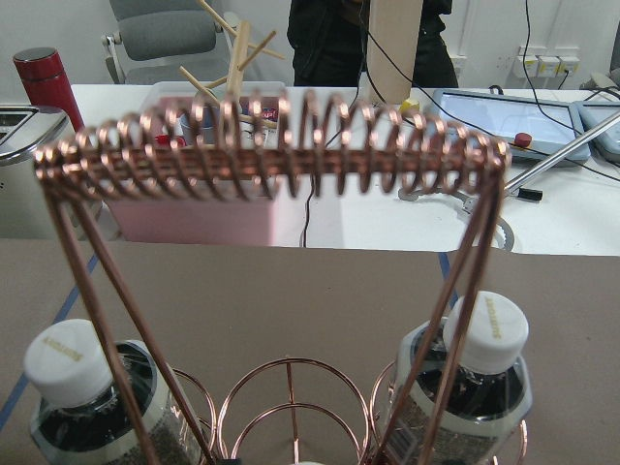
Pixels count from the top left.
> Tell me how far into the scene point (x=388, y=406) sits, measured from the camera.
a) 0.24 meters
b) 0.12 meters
a
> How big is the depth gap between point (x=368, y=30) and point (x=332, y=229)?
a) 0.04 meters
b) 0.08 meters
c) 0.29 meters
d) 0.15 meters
c
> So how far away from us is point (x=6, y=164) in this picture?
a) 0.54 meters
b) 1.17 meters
a
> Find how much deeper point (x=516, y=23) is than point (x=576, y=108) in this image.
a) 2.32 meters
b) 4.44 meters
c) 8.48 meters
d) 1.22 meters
d
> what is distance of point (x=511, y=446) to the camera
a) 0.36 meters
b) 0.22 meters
a
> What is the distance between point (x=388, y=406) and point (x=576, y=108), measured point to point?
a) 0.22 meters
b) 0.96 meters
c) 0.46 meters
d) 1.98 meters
b
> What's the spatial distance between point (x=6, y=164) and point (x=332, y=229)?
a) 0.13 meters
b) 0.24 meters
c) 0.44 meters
c
